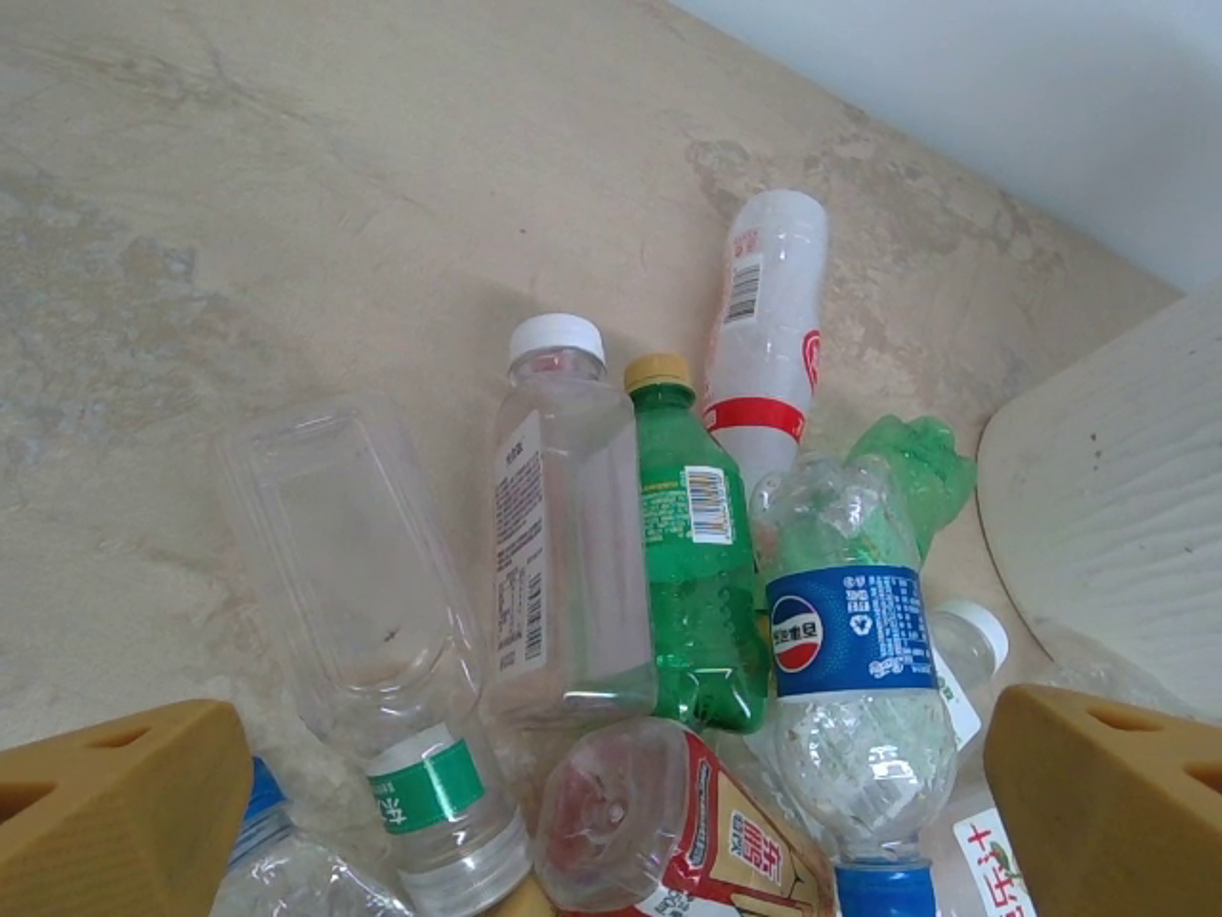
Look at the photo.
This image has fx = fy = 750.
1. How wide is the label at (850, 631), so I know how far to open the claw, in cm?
5.3 centimeters wide.
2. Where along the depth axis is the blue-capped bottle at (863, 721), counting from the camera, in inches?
9.5 inches or so.
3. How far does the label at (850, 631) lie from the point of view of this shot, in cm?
It's roughly 25.0 centimeters from the lens.
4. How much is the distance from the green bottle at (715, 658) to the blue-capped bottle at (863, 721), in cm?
Approximately 5.4 centimeters.
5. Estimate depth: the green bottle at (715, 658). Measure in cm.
That's 26.9 centimeters.
